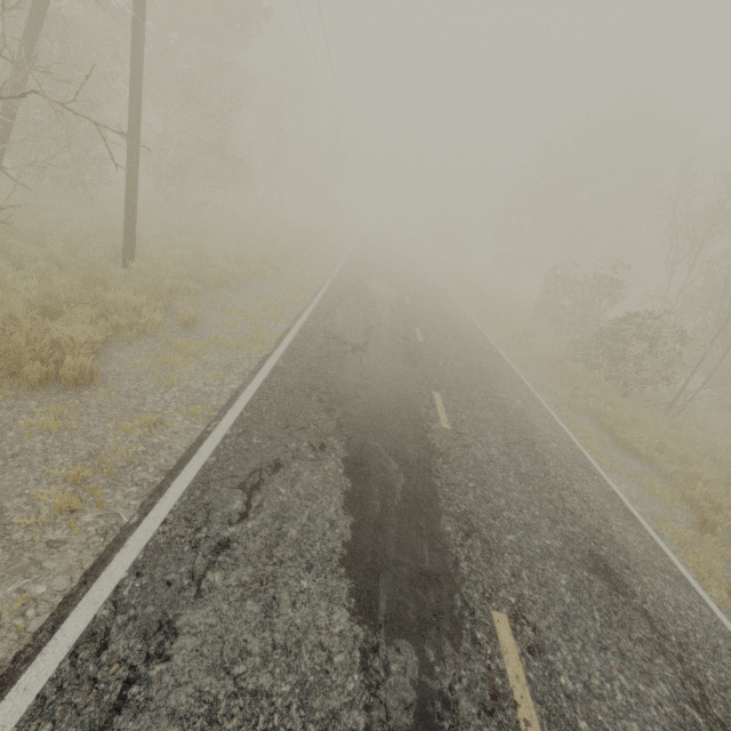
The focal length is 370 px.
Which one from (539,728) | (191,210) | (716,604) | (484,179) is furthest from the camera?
(484,179)

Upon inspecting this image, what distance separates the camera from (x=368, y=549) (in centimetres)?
399

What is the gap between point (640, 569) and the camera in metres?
5.20

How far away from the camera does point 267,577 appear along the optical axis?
342 cm

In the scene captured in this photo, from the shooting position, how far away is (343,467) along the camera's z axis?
201 inches

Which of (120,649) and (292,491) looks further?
(292,491)

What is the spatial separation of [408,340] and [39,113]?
14.5 meters

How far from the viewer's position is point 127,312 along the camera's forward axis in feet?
25.7

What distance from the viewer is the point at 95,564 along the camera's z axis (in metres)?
3.20

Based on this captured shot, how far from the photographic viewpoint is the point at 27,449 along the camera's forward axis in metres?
4.10

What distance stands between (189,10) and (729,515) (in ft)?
85.1

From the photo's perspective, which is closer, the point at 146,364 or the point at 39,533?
the point at 39,533

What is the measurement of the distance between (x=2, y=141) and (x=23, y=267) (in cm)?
328

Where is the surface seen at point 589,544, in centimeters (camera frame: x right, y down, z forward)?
(326, 259, 530)

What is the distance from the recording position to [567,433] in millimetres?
8953

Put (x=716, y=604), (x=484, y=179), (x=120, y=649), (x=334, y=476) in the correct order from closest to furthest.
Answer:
(x=120, y=649) → (x=334, y=476) → (x=716, y=604) → (x=484, y=179)

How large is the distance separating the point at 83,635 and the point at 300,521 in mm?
1961

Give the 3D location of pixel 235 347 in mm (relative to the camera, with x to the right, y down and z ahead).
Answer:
(-2783, -380, 7848)

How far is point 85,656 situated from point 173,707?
74 cm

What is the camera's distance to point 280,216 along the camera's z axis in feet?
106

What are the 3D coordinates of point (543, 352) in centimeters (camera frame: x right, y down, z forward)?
(781, -58, 1608)

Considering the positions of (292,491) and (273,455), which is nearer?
(292,491)

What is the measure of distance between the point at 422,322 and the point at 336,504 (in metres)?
10.3
